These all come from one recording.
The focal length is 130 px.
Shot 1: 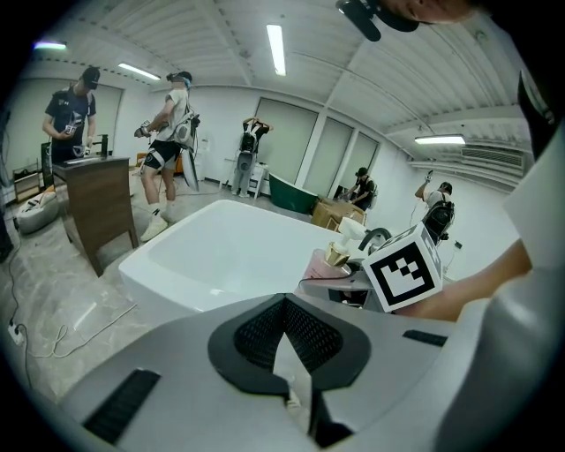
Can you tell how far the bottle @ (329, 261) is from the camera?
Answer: 0.20 m
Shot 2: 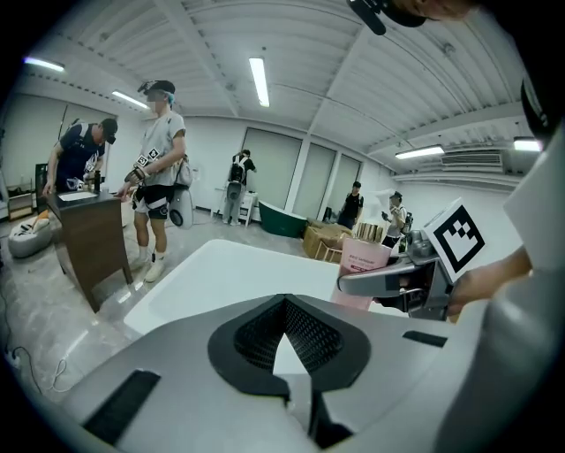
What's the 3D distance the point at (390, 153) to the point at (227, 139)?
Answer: 4.50 m
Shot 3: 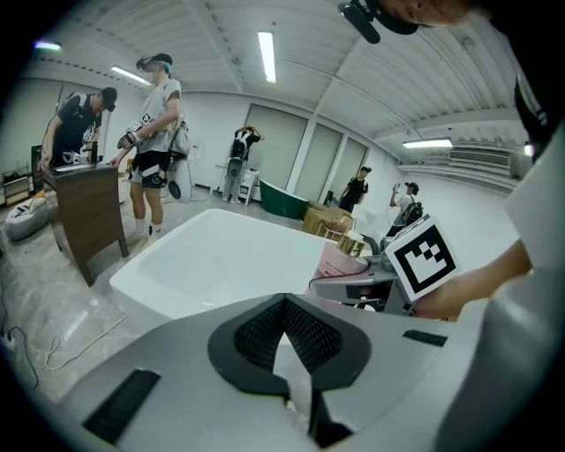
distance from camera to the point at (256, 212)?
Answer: 2.97 m
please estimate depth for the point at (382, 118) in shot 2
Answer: 1.80 m
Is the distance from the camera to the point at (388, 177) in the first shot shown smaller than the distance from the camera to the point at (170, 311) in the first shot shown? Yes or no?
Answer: no
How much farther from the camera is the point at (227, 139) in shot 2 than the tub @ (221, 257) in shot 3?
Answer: 2.32 m
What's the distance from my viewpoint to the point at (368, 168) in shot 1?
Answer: 3.26 m
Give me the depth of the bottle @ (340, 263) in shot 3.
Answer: 0.18 m
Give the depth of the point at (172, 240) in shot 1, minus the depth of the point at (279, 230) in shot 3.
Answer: -0.52 m
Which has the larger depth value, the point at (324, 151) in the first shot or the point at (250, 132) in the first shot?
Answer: the point at (324, 151) in the first shot
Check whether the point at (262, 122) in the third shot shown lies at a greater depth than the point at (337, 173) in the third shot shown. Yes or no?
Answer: no
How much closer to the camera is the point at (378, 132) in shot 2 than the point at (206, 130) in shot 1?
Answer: 0.67 m
